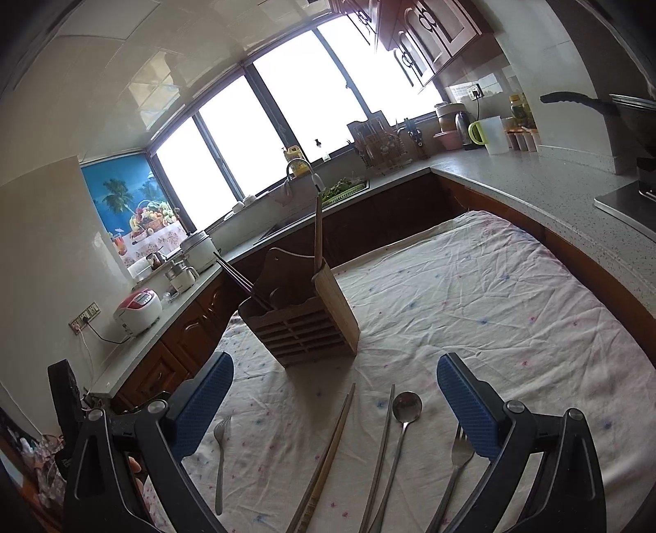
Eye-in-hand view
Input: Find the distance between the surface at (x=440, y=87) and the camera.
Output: 1415 millimeters.
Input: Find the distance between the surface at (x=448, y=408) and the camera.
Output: 225 millimeters.
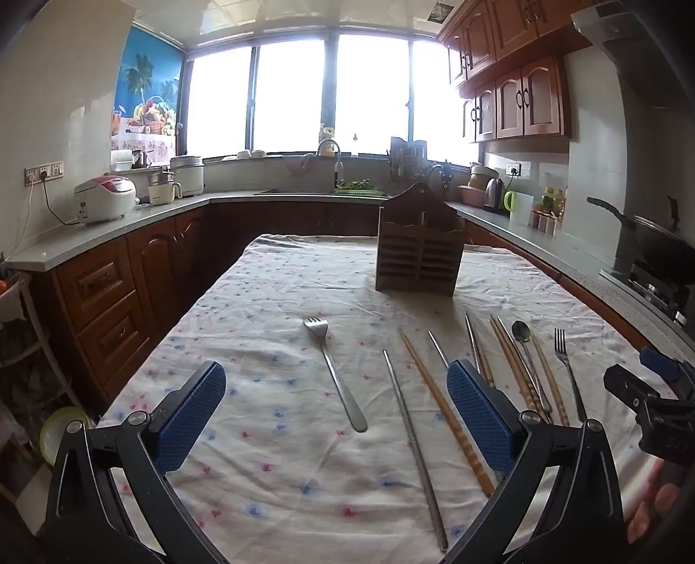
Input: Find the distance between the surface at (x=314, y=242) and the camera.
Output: 707 millimeters.
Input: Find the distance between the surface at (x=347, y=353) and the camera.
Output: 294 millimeters.
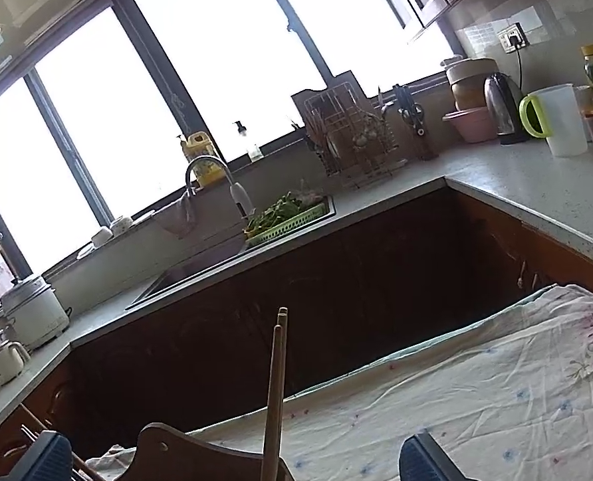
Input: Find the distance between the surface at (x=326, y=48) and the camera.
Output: 1774 millimeters.
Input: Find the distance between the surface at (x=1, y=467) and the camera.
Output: 814 millimeters.
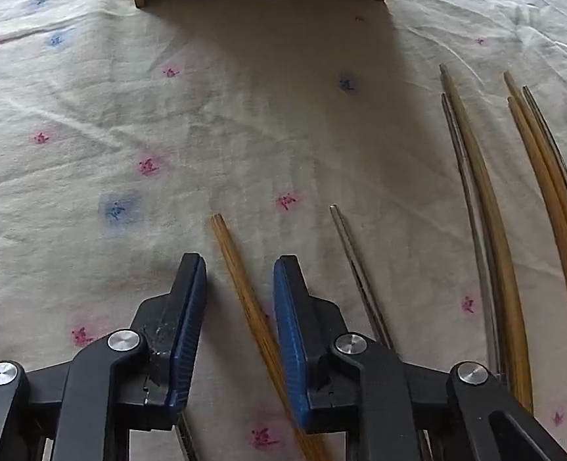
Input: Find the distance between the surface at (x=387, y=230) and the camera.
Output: 143 millimeters.
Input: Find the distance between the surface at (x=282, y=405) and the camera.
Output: 116 millimeters.
